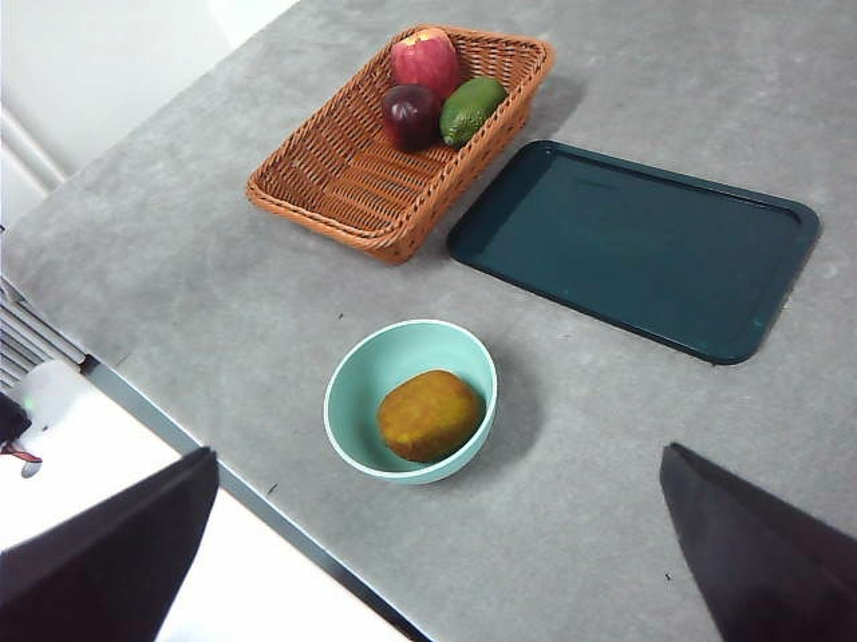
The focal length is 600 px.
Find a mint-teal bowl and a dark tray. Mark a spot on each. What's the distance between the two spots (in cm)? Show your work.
Mint-teal bowl: at (406, 348), depth ≈ 44.8 cm
Dark tray: at (688, 261), depth ≈ 47.2 cm
Difference across the image ≈ 22.9 cm
Depth difference = 47.2 − 44.8 = 2.4 cm
Straight-line distance = √(difference across the image² + depth difference²) = √(22.9² + 2.4²) = 23.0 cm
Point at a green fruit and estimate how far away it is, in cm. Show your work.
Pixel: (474, 100)
Edges: (443, 135), (494, 79)
Size in the image = √((494 − 443)² + (135 − 79)²) = 76 px
Physical size ≈ 7.5 cm
Depth = focal length × physical size / size in the image = 600 × 7.5 / 76 = 59.2 cm
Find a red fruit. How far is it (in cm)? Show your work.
Pixel: (423, 59)
Edges: (393, 71), (456, 60)
Size in the image = √((456 − 393)² + (71 − 60)²) = 64 px
Physical size ≈ 6.6 cm
Depth = focal length × physical size / size in the image = 600 × 6.6 / 64 = 61.9 cm
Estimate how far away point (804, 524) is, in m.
0.09
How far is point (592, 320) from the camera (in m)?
0.47
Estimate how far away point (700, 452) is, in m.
0.39
